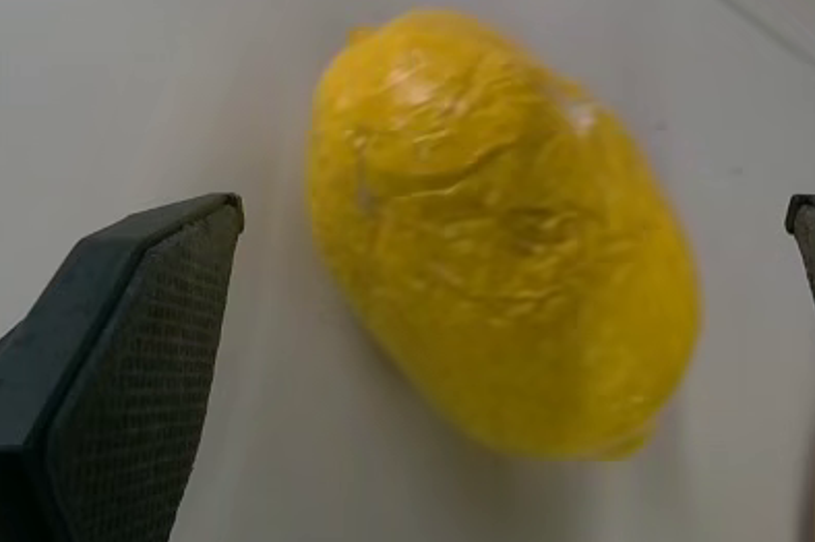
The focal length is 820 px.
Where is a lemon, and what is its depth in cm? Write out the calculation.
Position in the image: (501, 236)
Opposite edges: (341, 52), (655, 412)
Span in the image = √((655 - 341)² + (412 - 52)²) = 478 px
True span ≈ 7.5 cm
Depth = focal length · true span / span in the image = 820 · 7.5 / 478 = 12.9 cm
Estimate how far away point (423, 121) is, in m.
0.120
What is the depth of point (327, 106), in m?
0.129
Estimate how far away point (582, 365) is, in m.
0.120
